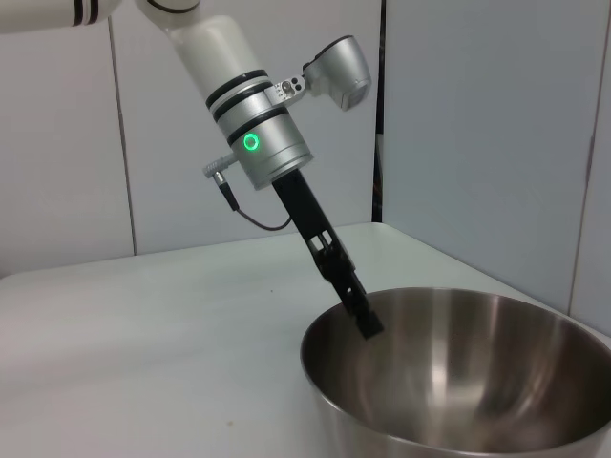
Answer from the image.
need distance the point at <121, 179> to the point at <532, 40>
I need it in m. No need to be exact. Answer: 0.55
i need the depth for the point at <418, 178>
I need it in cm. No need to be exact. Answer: 89
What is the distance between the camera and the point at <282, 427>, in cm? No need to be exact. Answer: 47
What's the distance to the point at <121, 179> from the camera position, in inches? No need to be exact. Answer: 32
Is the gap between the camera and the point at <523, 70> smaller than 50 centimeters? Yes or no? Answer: No.
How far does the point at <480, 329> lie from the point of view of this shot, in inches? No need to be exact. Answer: 19
